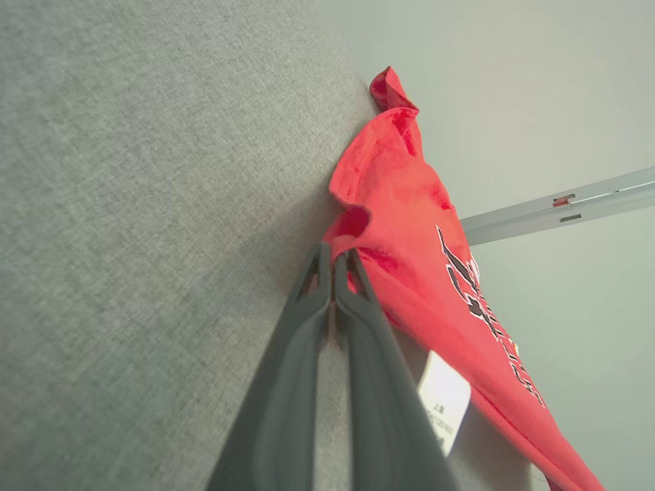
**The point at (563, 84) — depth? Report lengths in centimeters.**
51.3 centimeters

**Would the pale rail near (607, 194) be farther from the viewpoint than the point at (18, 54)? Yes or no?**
yes

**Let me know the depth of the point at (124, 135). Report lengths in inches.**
4.3 inches

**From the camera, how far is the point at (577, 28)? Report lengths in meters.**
0.465 meters

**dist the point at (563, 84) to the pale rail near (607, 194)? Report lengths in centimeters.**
22.4 centimeters

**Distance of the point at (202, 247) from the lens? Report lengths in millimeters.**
120 millimeters

